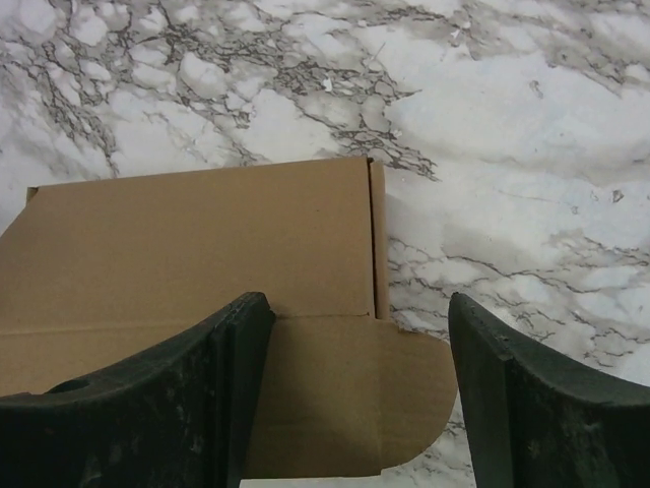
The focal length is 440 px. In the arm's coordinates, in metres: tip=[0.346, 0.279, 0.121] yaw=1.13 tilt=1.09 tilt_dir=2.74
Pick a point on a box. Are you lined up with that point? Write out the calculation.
Box: pixel (126, 254)
Spot straight below the gripper: (359, 304)
Gap right in the picture ≈ -0.099 m
Gap up in the picture ≈ 0.022 m
Picture right, in the arm's axes = (cos(yaw), sin(yaw)) = (cos(1.13), sin(1.13)) = (0.427, 0.904)
Picture up, in the arm's axes = (-sin(yaw), cos(yaw)) = (-0.904, 0.427)
Move = gap right × picture right + gap up × picture up = -0.099 × (0.427, 0.904) + 0.022 × (-0.904, 0.427) = (-0.062, -0.080) m
New position = tip + move = (0.346, 0.279) + (-0.062, -0.080) = (0.284, 0.199) m
Length of the move = √((-0.062)² + (-0.080)²) = 0.101 m
Lined up (within 0.02 m)? 0.101 ≥ 0.02, so no
